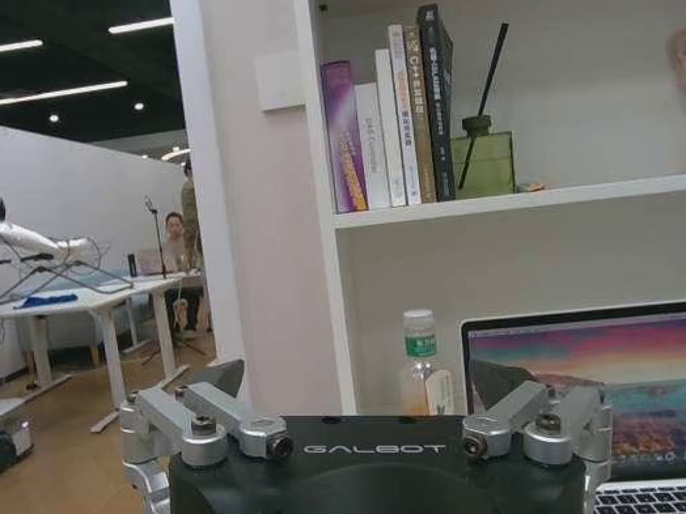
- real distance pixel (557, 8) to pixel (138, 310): 4.650 m
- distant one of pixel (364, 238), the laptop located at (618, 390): pixel (364, 238)
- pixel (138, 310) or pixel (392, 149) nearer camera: pixel (392, 149)
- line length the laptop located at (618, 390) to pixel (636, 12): 0.618 m
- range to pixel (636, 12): 0.822 m
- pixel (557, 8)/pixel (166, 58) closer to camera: pixel (557, 8)
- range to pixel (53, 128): 5.717 m
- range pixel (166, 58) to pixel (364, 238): 6.012 m
